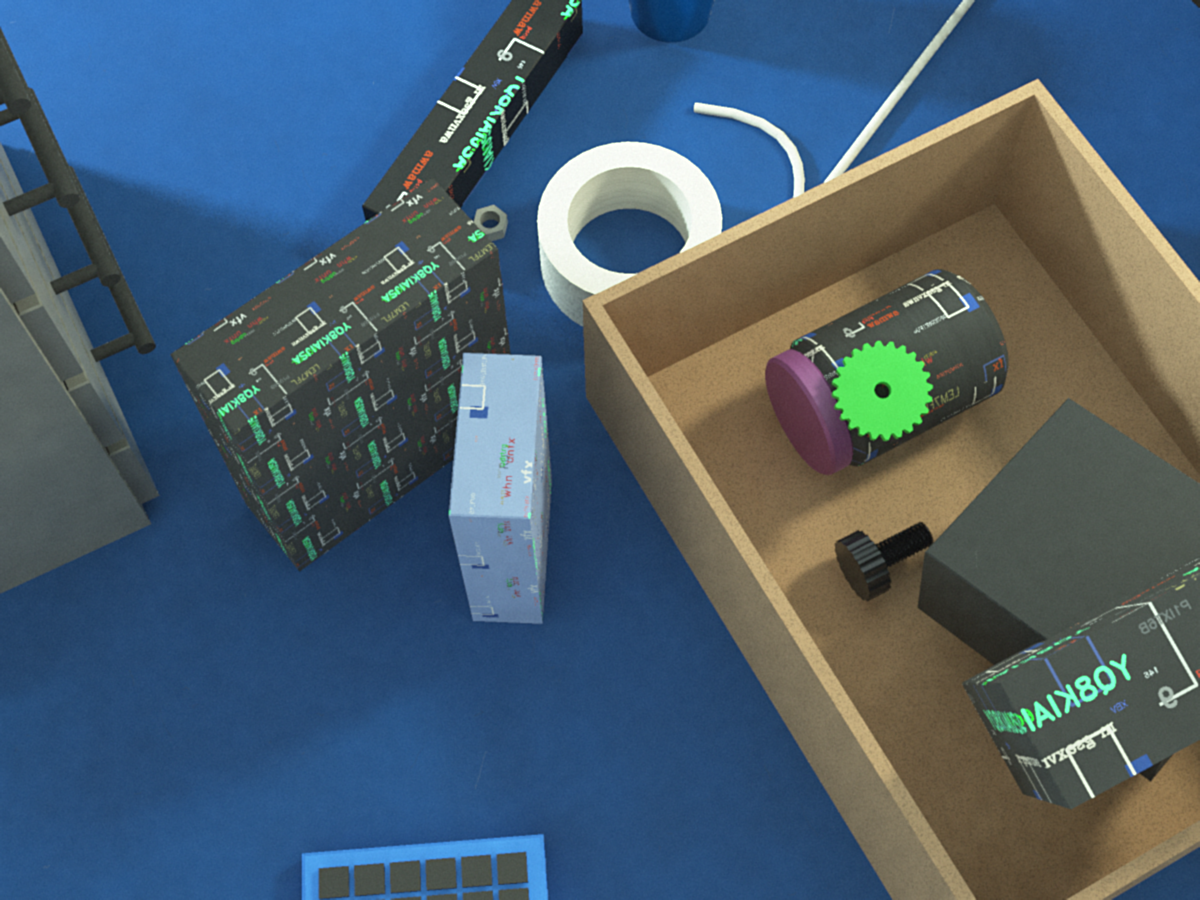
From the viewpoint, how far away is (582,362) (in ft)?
3.533

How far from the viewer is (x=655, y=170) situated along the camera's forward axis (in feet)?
3.533

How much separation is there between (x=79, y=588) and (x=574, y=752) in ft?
0.998

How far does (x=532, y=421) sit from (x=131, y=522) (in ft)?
0.928

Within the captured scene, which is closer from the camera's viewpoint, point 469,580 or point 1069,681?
point 1069,681

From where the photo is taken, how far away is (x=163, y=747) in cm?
98.0

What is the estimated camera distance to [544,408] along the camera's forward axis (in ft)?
3.098

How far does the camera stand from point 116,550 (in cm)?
102.9

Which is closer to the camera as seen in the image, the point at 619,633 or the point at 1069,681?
the point at 1069,681

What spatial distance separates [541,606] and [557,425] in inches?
4.90

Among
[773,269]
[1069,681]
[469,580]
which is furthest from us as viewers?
[773,269]

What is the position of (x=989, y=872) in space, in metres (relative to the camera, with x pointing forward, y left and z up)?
(0.945, -0.210, -0.227)

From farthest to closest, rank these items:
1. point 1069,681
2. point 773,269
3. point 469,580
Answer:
point 773,269
point 469,580
point 1069,681

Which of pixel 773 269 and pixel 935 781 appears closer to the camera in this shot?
pixel 935 781

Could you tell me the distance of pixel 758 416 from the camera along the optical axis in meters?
1.058

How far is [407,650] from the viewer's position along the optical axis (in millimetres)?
1002

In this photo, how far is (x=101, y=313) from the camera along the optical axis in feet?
3.589

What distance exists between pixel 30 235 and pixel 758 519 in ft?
1.459

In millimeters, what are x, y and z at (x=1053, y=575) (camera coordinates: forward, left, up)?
(896, -231, -64)

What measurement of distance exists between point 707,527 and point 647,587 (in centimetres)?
9.4

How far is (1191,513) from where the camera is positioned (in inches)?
35.67

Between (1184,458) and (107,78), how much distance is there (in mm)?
731

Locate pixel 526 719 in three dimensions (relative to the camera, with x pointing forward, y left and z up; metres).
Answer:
(0.985, 0.041, -0.151)
